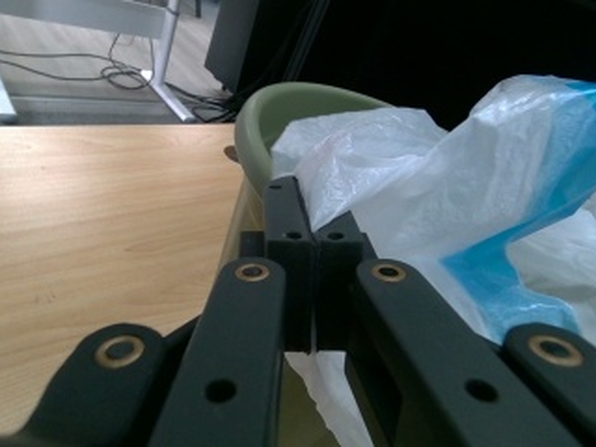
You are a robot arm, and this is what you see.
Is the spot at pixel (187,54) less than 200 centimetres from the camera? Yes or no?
No.
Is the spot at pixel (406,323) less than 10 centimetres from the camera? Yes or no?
Yes.
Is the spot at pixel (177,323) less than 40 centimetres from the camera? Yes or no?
Yes.
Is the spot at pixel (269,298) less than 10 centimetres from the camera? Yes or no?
Yes.
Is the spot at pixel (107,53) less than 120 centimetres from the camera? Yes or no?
No.
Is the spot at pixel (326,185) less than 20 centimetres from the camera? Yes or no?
Yes.
